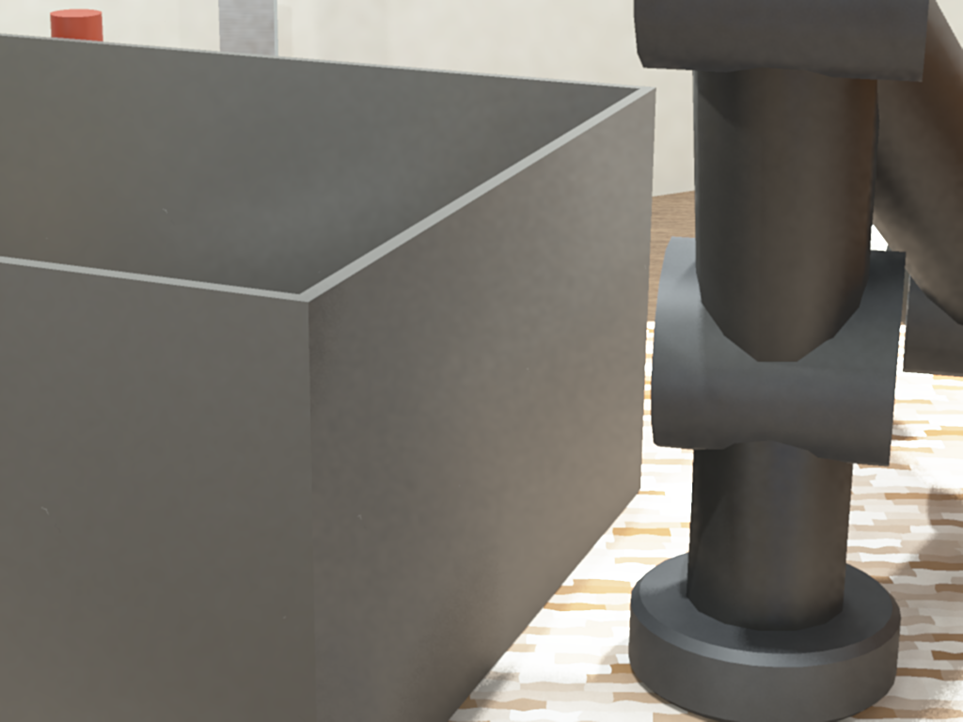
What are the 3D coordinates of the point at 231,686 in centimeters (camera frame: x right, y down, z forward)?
(-9.0, 11.8, 72.1)

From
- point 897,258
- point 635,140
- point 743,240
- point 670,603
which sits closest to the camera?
point 743,240

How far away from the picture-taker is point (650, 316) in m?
4.327

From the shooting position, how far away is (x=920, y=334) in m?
0.953

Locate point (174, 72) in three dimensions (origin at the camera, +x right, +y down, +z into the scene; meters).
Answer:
(-0.170, -0.160, 1.107)

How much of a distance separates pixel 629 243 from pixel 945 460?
257 mm

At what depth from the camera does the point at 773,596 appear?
0.846 metres

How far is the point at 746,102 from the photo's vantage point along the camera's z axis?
0.715 meters

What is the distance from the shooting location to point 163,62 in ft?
3.634

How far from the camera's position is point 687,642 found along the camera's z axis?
844 millimetres

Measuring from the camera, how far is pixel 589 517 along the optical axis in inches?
39.35

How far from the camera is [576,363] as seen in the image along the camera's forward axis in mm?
946

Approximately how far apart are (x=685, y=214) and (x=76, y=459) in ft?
14.771

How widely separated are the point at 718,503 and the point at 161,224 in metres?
0.431

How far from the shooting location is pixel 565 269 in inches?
35.96

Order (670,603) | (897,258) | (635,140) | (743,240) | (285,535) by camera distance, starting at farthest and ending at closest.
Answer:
1. (635,140)
2. (670,603)
3. (897,258)
4. (743,240)
5. (285,535)

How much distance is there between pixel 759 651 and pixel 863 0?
29.6cm

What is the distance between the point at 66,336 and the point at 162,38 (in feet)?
12.754

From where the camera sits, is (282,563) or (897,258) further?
(897,258)

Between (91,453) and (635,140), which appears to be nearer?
(91,453)

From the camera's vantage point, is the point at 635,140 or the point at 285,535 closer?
the point at 285,535

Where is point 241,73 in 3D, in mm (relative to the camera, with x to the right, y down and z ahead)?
(-131, -157, 1092)

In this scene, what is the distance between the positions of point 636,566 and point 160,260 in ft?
1.121
